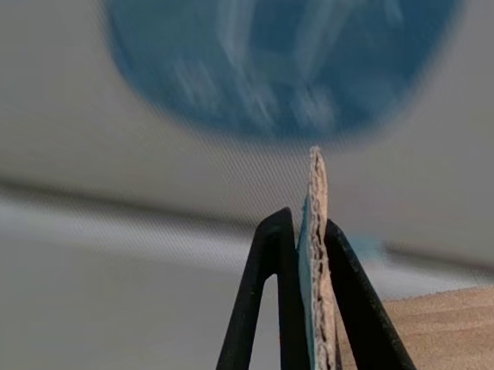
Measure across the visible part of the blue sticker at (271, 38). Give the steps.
Actual size ≈ 9.5 cm
Endpoints: (109, 38), (441, 38)
Apparent size = 441 - 109 = 332 px
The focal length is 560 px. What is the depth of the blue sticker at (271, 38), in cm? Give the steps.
Depth = focal length × actual size / apparent size = 560 × 9.5 / 332 = 16.0 cm
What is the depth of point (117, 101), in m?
0.180
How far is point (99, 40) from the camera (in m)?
0.160
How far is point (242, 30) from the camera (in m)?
0.159
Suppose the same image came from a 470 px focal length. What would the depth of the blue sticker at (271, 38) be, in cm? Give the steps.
Depth = focal length × actual size / apparent size = 470 × 9.5 / 332 = 13.4 cm
